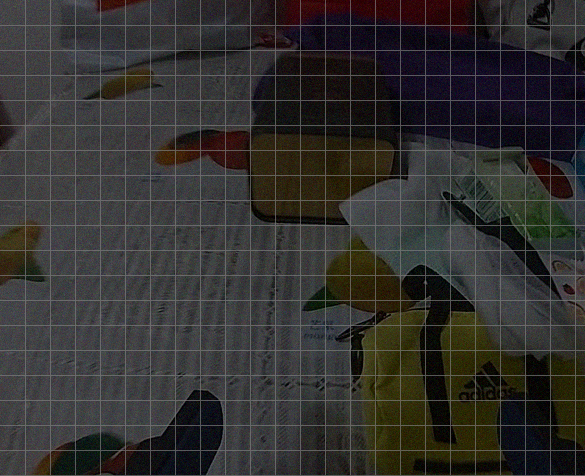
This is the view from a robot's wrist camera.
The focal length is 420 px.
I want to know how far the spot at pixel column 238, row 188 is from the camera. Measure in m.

The range from the camera to the spot at pixel column 238, row 188 is 0.276m.

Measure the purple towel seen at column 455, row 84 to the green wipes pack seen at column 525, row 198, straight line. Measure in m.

From the purple towel seen at column 455, row 84 to the green wipes pack seen at column 525, row 198 it is 0.229m.

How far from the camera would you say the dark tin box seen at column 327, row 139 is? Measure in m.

The dark tin box seen at column 327, row 139 has a depth from the camera of 0.211m.

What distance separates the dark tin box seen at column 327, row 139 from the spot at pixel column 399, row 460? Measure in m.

A string stretched from the dark tin box seen at column 327, row 139 to the spot at pixel column 399, row 460 would measure 0.153m.

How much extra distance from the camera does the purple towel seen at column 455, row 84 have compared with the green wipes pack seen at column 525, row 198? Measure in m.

The difference in camera distance, the purple towel seen at column 455, row 84 minus the green wipes pack seen at column 525, row 198, is 0.179m.

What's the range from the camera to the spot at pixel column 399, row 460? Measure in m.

Measured from the camera, the spot at pixel column 399, row 460 is 0.128m away.

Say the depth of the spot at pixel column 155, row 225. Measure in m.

As far as I can tell, the spot at pixel column 155, row 225 is 0.253m from the camera.

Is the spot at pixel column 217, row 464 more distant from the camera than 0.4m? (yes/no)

no

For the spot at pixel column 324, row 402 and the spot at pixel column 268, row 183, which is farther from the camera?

In this photo, of the spot at pixel column 324, row 402 and the spot at pixel column 268, row 183, the more distant one is the spot at pixel column 268, row 183.

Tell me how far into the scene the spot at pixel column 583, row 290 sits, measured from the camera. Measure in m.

The distance from the camera to the spot at pixel column 583, row 290 is 0.174m.

